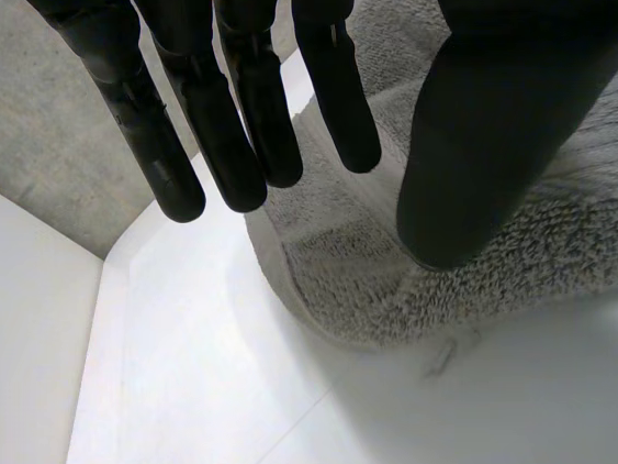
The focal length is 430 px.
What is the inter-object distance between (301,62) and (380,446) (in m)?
0.526

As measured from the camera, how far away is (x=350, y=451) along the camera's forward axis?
16.9 centimetres

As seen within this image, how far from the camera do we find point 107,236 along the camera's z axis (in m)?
0.660

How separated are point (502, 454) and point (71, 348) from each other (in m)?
0.439

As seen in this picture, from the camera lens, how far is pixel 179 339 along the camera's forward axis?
31.8 cm

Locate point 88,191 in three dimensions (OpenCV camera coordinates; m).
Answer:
(-0.323, -0.059, 0.631)

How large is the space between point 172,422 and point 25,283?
32.1 cm

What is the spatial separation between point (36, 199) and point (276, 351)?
1.769ft

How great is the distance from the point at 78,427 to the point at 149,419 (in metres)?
0.120

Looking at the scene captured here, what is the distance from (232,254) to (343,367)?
0.555 ft

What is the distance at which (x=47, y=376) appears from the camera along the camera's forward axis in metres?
0.394

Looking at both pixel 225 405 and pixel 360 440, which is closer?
pixel 360 440

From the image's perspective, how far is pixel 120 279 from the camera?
521 millimetres

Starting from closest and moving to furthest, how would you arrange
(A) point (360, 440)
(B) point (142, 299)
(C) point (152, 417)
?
(A) point (360, 440), (C) point (152, 417), (B) point (142, 299)

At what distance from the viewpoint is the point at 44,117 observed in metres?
0.577

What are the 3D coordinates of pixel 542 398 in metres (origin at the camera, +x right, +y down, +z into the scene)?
(0.075, 0.053, 0.136)

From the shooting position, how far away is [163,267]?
17.08 inches

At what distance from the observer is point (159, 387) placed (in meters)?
0.297

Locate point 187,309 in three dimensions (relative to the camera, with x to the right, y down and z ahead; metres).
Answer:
(-0.094, 0.060, 0.336)

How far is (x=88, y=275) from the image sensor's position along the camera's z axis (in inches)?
23.07

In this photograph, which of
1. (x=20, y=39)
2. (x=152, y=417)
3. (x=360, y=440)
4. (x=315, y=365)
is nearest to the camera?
(x=360, y=440)

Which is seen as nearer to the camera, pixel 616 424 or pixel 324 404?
pixel 616 424

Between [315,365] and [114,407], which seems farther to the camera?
[114,407]
